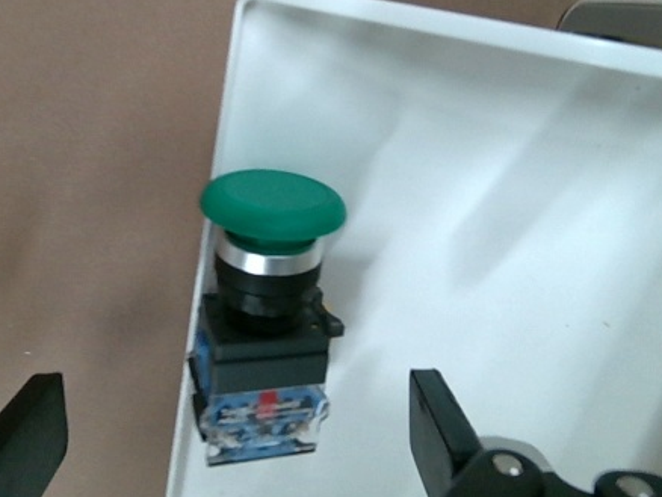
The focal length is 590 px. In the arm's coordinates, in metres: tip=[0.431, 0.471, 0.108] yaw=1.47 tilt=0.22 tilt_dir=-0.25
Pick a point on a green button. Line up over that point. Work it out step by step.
Green button: pixel (268, 311)
Spot straight below the gripper: (244, 322)
Gap right in the picture ≈ 0.009 m
Gap up in the picture ≈ 0.004 m
Picture right, in the arm's axes = (cos(yaw), sin(yaw)) = (cos(1.47), sin(1.47)) = (0.101, 0.995)
Picture up, in the arm's axes = (-sin(yaw), cos(yaw)) = (-0.995, 0.101)
Move = gap right × picture right + gap up × picture up = 0.009 × (0.101, 0.995) + 0.004 × (-0.995, 0.101) = (-0.003, 0.009) m
New position = tip + move = (0.431, 0.471) + (-0.003, 0.009) = (0.428, 0.480) m
Distance to move = √((-0.003)² + 0.009²) = 0.009 m
Lined up before moving (within 0.02 m)? 0.009 < 0.02, so yes
